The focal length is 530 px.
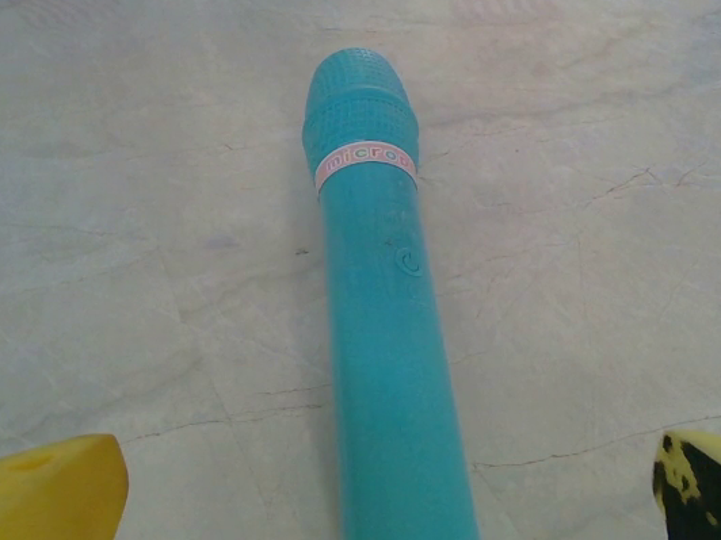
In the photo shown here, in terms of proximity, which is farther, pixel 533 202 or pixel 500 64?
pixel 500 64

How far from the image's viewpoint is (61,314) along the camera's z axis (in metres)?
0.203

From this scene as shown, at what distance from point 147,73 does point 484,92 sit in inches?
7.44

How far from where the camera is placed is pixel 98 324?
0.198 m

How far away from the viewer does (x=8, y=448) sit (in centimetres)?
17.2

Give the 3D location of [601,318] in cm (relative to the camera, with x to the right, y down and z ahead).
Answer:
(8.1, 1.6, 17.5)

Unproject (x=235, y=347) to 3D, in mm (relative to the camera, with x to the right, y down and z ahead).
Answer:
(-43, 27, 185)

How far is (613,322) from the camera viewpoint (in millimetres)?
174

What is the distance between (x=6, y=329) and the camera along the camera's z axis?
0.661 ft

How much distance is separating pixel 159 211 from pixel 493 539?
0.591ft

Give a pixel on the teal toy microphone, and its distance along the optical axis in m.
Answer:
(380,340), 0.142 m

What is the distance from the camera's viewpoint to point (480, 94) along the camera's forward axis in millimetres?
257

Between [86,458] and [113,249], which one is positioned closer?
[86,458]

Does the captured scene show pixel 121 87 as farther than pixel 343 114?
Yes

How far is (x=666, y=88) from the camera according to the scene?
0.803 feet

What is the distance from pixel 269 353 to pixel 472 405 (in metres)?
0.069

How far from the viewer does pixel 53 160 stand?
26.2 cm

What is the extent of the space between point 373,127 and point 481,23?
0.519 feet
